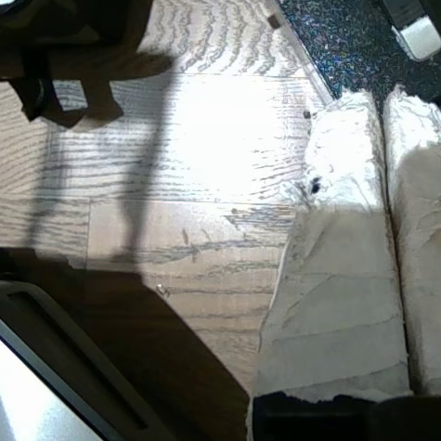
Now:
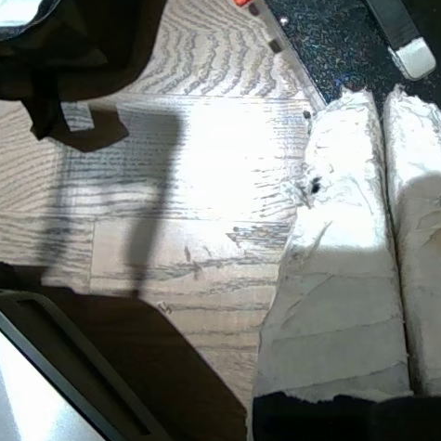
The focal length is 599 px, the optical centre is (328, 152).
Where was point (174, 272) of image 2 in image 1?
[171, 255]
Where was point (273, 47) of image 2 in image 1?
[272, 23]
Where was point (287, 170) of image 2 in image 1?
[287, 150]
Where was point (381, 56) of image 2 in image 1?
[384, 35]
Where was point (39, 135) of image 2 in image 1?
[30, 115]
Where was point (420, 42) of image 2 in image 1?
[425, 21]
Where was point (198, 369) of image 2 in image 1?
[197, 353]
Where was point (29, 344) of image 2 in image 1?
[19, 341]
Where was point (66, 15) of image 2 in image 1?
out of view
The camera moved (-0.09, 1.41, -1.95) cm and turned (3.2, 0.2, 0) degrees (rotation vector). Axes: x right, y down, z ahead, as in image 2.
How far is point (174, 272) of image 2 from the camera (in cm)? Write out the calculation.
Match in image 1: (171, 255)
Lens distortion: small
With the camera's turn undone = (171, 255) rotated by (-3.2, -0.2, 0) degrees = (167, 290)
Parallax in y = 290 - 272 = 18 px
Pixels from centre = 290 - 152 = 138 px
Depth = (focal length * move down - pixels from centre * move ahead) / parallax = (599 * 1.41 - 138 * (-1.95)) / 18 = (844.59 - (-269.1)) / 18 = 1113.69 / 18 = 61.9 cm
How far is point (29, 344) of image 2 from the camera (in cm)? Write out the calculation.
Match in image 1: (19, 341)
Lens distortion: small
With the camera's turn undone = (19, 341) rotated by (-3.2, -0.2, 0) degrees = (10, 379)
Parallax in y = 379 - 344 = 35 px
Pixels from centre = 379 - 152 = 227 px
Depth = (focal length * move down - pixels from centre * move ahead) / parallax = (599 * 1.41 - 227 * (-1.95)) / 35 = (844.59 - (-442.65)) / 35 = 1287.24 / 35 = 36.8 cm
